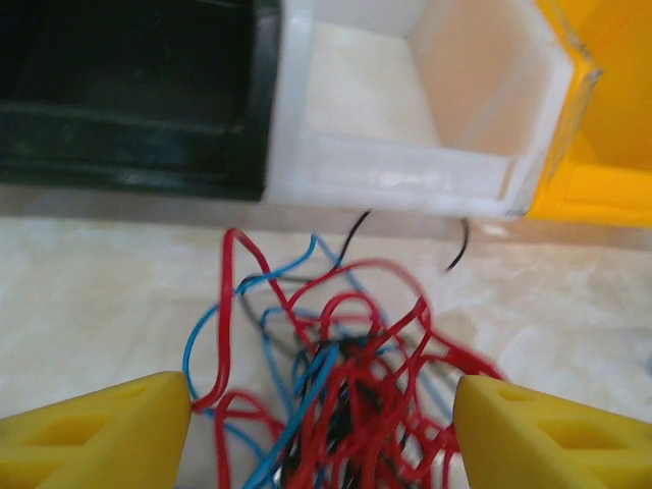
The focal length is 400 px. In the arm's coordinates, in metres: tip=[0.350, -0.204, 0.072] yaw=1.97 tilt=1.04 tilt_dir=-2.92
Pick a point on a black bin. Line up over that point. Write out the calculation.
Black bin: at (127, 94)
Spot straight below the gripper: (280, 425)
Error right in the image ~ -0.084 m
Error up in the image ~ 0.146 m
Image right, in the arm's axes = (cos(yaw), sin(yaw)) = (cos(1.97), sin(1.97)) = (-0.389, 0.921)
Image up, in the arm's axes = (-sin(yaw), cos(yaw)) = (-0.921, -0.389)
Move = error right * image right + error up * image up = -0.084 * (-0.389, 0.921) + 0.146 * (-0.921, -0.389) = (-0.102, -0.134) m
Goal = tip + move = (0.350, -0.204) + (-0.102, -0.134) = (0.248, -0.338) m
Distance to move = sqrt((-0.102)**2 + (-0.134)**2) = 0.168 m
Lined up before the move (within 0.02 m)? 0.168 >= 0.02, so no
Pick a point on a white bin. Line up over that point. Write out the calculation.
White bin: at (418, 104)
Spot straight below the gripper: (280, 425)
Error right in the image ~ 0.077 m
Error up in the image ~ 0.189 m
Image right, in the arm's axes = (cos(yaw), sin(yaw)) = (cos(1.97), sin(1.97)) = (-0.389, 0.921)
Image up, in the arm's axes = (-sin(yaw), cos(yaw)) = (-0.921, -0.389)
Move = error right * image right + error up * image up = 0.077 * (-0.389, 0.921) + 0.189 * (-0.921, -0.389) = (-0.204, -0.003) m
Goal = tip + move = (0.350, -0.204) + (-0.204, -0.003) = (0.146, -0.207) m
Distance to move = sqrt((-0.204)**2 + (-0.003)**2) = 0.204 m
Lined up before the move (within 0.02 m)? 0.204 >= 0.02, so no
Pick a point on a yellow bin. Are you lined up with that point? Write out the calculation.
Yellow bin: at (596, 180)
Spot straight below the gripper: (280, 425)
Error right in the image ~ 0.138 m
Error up in the image ~ 0.106 m
Image right, in the arm's axes = (cos(yaw), sin(yaw)) = (cos(1.97), sin(1.97)) = (-0.389, 0.921)
Image up, in the arm's axes = (-sin(yaw), cos(yaw)) = (-0.921, -0.389)
Move = error right * image right + error up * image up = 0.138 * (-0.389, 0.921) + 0.106 * (-0.921, -0.389) = (-0.151, 0.086) m
Goal = tip + move = (0.350, -0.204) + (-0.151, 0.086) = (0.199, -0.118) m
Distance to move = sqrt((-0.151)**2 + 0.086**2) = 0.174 m
Lined up (within 0.02 m)? 0.174 >= 0.02, so no
